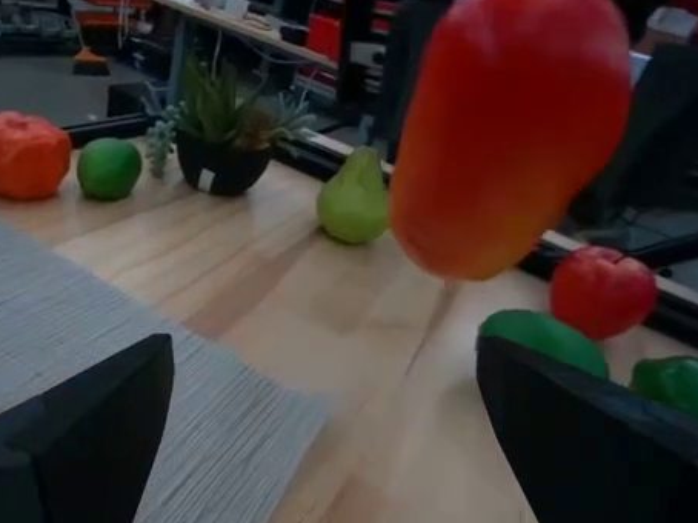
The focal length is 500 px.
Operator: In a horizontally flipped, selfie-style version of this photo, is the red mango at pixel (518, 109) on the right or left?
Robot: left
Operator: After a vertical flip (top swapped with bottom), which half of the image would the red mango be in, left or right?
Robot: right
Operator: Taking image rows numbered from the bottom, is the row of the red mango minus the row of the red fruit at pixel (603, 285) positive or negative?
Robot: positive
Operator: Reading the picture downward from its upper edge, which comes last, the red fruit at pixel (603, 285) or the red mango?
Robot: the red fruit
Operator: Rotating the image by a half turn, which half holds the red fruit at pixel (603, 285), right or left?
Robot: left
Operator: Moving straight from the camera at a steady speed, which of the red mango or the red fruit at pixel (603, 285) would be reached sooner?
Robot: the red mango
